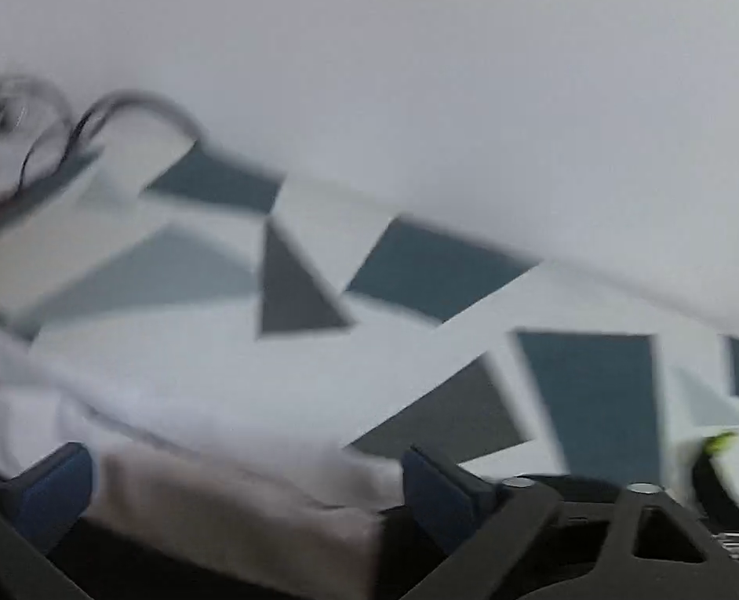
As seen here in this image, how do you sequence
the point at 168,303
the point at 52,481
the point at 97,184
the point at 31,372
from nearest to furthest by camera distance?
the point at 52,481, the point at 31,372, the point at 168,303, the point at 97,184

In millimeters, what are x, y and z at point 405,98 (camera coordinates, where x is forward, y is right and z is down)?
(414, 30, -145)

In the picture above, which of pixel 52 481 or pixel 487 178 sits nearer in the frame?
pixel 52 481

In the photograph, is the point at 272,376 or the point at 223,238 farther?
the point at 223,238

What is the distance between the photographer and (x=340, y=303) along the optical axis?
1.130 ft

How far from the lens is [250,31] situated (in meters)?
0.423

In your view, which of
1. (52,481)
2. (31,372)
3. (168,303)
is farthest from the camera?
(168,303)

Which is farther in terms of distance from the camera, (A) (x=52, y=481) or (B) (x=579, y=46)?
(B) (x=579, y=46)

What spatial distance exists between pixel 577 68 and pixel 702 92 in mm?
89

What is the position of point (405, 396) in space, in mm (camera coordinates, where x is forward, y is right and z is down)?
(292, 19, 47)

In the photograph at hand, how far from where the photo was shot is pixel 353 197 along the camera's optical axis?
0.449 metres

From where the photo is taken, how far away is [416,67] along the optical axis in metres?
0.398

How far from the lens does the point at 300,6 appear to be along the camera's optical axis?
401mm

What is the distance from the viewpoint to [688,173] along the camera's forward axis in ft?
1.190

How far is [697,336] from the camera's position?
1.192 ft

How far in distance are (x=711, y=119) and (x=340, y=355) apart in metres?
0.293

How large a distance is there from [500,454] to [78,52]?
50.4 centimetres

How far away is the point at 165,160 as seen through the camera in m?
0.460

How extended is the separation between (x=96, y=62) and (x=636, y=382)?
0.516 m

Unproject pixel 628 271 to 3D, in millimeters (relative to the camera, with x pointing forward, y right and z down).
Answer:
(414, 196, -21)

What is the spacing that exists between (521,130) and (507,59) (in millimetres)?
51

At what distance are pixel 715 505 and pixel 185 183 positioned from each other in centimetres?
41.8

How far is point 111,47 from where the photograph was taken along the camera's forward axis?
469 mm
